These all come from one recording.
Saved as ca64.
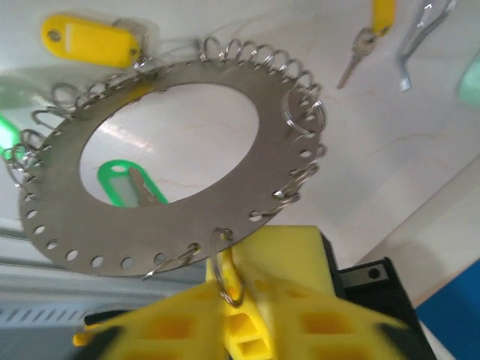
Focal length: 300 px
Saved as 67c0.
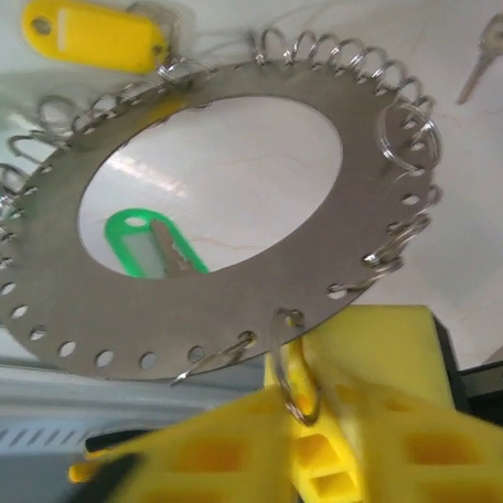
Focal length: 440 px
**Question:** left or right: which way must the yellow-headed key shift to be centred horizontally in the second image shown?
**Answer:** Right

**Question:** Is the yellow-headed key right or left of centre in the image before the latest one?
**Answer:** Left

